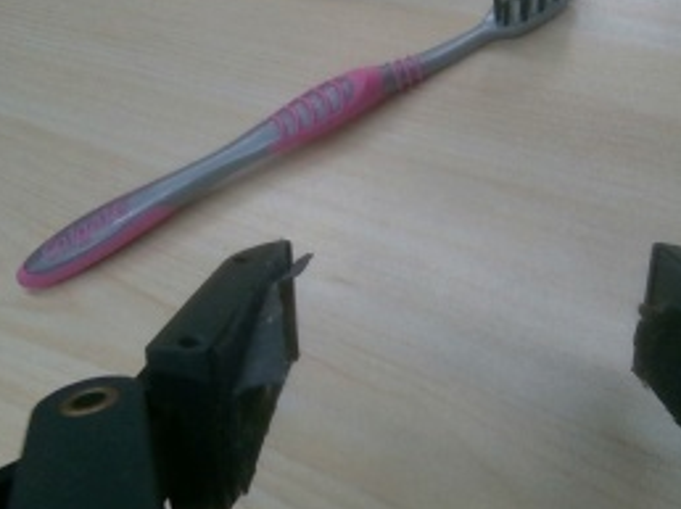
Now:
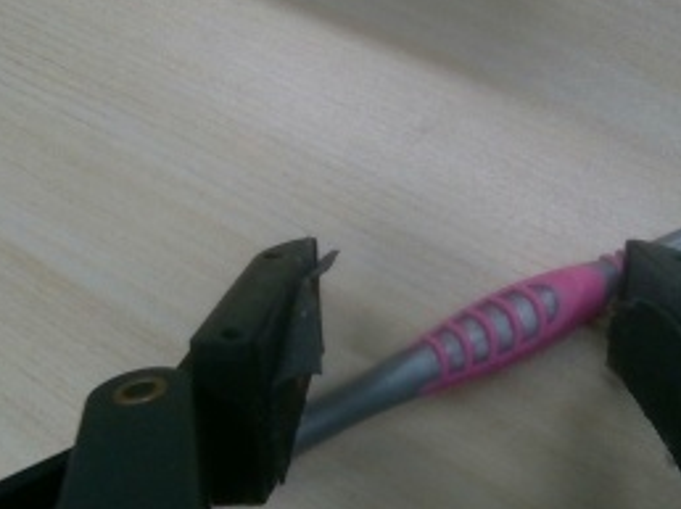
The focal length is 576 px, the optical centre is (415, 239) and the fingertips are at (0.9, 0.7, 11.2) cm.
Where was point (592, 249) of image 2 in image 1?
[376, 64]
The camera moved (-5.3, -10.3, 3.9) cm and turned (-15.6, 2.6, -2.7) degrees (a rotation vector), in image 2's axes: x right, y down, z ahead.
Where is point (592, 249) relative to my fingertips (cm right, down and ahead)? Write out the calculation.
Match in image 1: (376, 64)
Lens distortion: small
Without the rotation = (376, 64) rotated by (15.6, -2.6, 2.7) degrees = (356, -132)
Shift in y = -132 - 249 = -381 px
Pixels from centre = -132 - 239 = -371 px
Depth = (focal length · move down - pixels from centre · move ahead) / shift = (576 · (-10.3) - (-371) · 3.9) / (-381) = (-5932.8 - (-1446.9)) / (-381) = -4485.9 / (-381) = 11.8 cm
Right of the camera = (x - centre x) · depth / focal length = (592 - 415) · 11.8 / 576 = 3.6 cm
Down from the camera = (y - centre y) · depth / focal length = (249 - 239) · 11.8 / 576 = 0.2 cm
From the fingertips = (right, down, depth) - fingertips = (3.6, 0.2, 11.8) - (0.9, 0.7, 11.2) = (2.7, -0.5, 0.6) cm
Between the fingers? maybe
